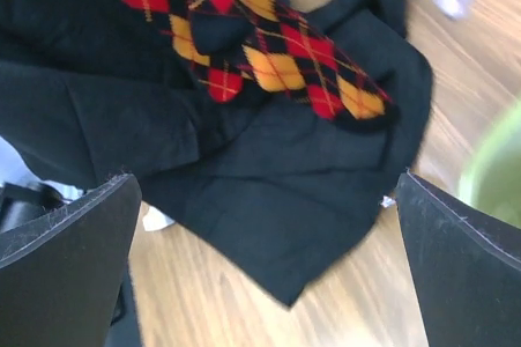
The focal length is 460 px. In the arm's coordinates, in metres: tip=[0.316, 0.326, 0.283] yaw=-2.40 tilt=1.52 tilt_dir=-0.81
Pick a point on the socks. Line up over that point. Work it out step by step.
Socks: pixel (246, 42)
Going straight down, the gripper lands at: (437, 337)
Gap right in the image ≈ -0.057 m
Gap up in the image ≈ 0.163 m
Image right, in the arm's axes = (cos(yaw), sin(yaw)) = (cos(-2.40), sin(-2.40)) = (-0.737, -0.675)
Image up, in the arm's axes = (-sin(yaw), cos(yaw)) = (0.675, -0.737)
Move = gap right * image right + gap up * image up = -0.057 * (-0.737, -0.675) + 0.163 * (0.675, -0.737) = (0.152, -0.082) m
Goal = tip + move = (0.316, 0.326) + (0.152, -0.082) = (0.468, 0.244) m
Length of the move = sqrt(0.152^2 + (-0.082)^2) = 0.173 m
Lined up before moving (within 0.02 m)? 0.173 >= 0.02, so no
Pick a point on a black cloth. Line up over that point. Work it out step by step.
Black cloth: pixel (258, 204)
Going straight down, the gripper lands at: (437, 337)
Gap right in the image ≈ -0.155 m
Gap up in the image ≈ 0.146 m
Image right, in the arm's axes = (cos(yaw), sin(yaw)) = (cos(-2.40), sin(-2.40)) = (-0.737, -0.675)
Image up, in the arm's axes = (-sin(yaw), cos(yaw)) = (0.675, -0.737)
Move = gap right * image right + gap up * image up = -0.155 * (-0.737, -0.675) + 0.146 * (0.675, -0.737) = (0.213, -0.003) m
Goal = tip + move = (0.316, 0.326) + (0.213, -0.003) = (0.529, 0.323) m
Length of the move = sqrt(0.213^2 + (-0.003)^2) = 0.213 m
Lined up before moving (within 0.02 m)? 0.213 >= 0.02, so no
